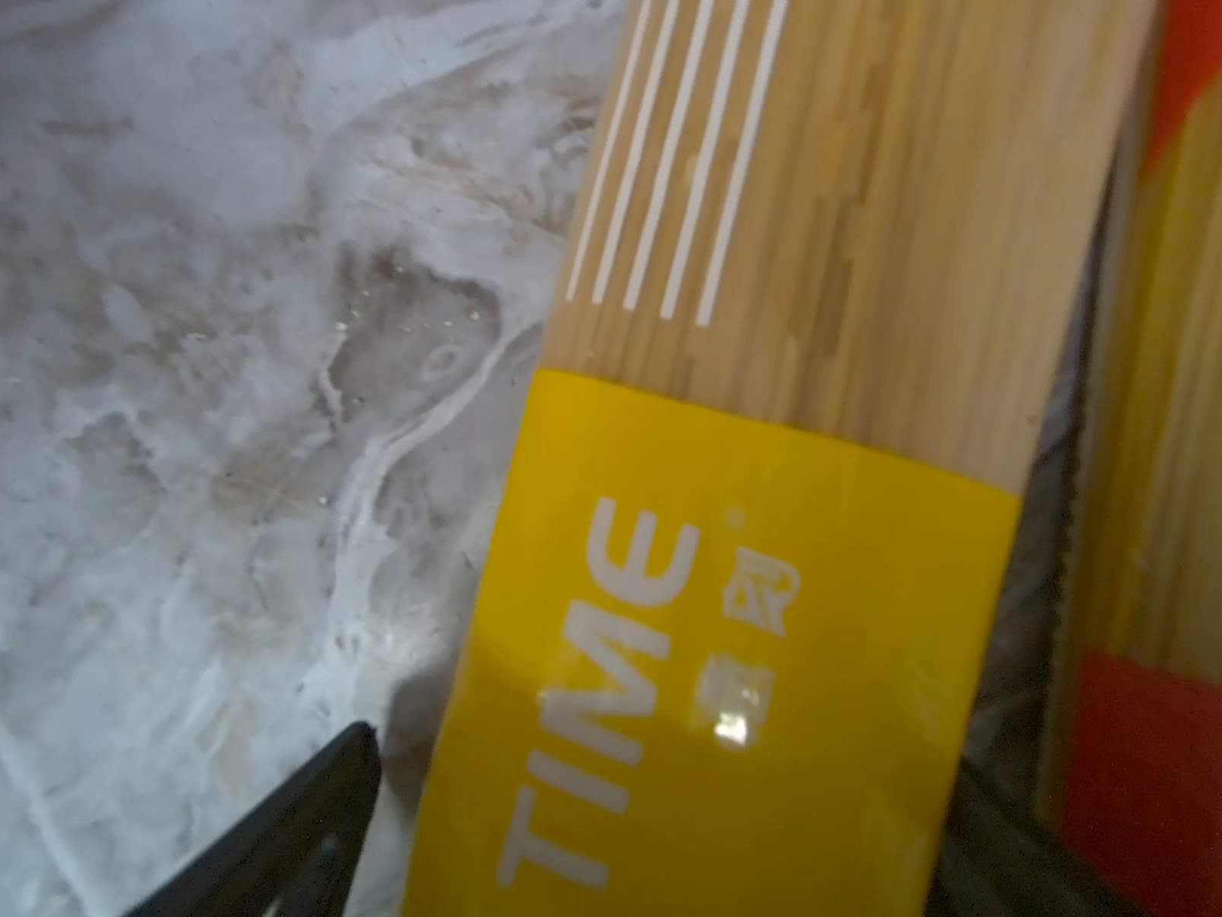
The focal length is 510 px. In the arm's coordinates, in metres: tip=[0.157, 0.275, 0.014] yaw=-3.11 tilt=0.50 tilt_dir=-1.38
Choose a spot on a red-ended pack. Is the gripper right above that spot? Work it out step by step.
Red-ended pack: pixel (1221, 398)
Where the gripper would land: (629, 748)
Gap right in the picture ~ 0.087 m
Gap up in the picture ~ 0.057 m
Picture right, in the arm's axes = (cos(yaw), sin(yaw)) = (cos(-3.11), sin(-3.11)) = (-1.000, -0.032)
Picture up, in the arm's axes = (-sin(yaw), cos(yaw)) = (0.032, -1.000)
Move = gap right * picture right + gap up * picture up = 0.087 * (-1.000, -0.032) + 0.057 * (0.032, -1.000) = (-0.085, -0.060) m
Target = tip + move = (0.157, 0.275) + (-0.085, -0.060) = (0.072, 0.215) m
Length of the move = sqrt((-0.085)**2 + (-0.060)**2) = 0.104 m
Lined up (within 0.02 m)? 0.104 >= 0.02, so no
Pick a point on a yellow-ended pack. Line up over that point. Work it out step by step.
Yellow-ended pack: pixel (786, 398)
Where the gripper would land: (629, 748)
Gap right in the picture ~ 0.024 m
Gap up in the picture ~ 0.057 m
Picture right, in the arm's axes = (cos(yaw), sin(yaw)) = (cos(-3.11), sin(-3.11)) = (-1.000, -0.032)
Picture up, in the arm's axes = (-sin(yaw), cos(yaw)) = (0.032, -1.000)
Move = gap right * picture right + gap up * picture up = 0.024 * (-1.000, -0.032) + 0.057 * (0.032, -1.000) = (-0.022, -0.058) m
Target = tip + move = (0.157, 0.275) + (-0.022, -0.058) = (0.135, 0.217) m
Length of the move = sqrt((-0.022)**2 + (-0.058)**2) = 0.062 m
Already lined up (within 0.02 m)? 0.062 >= 0.02, so no
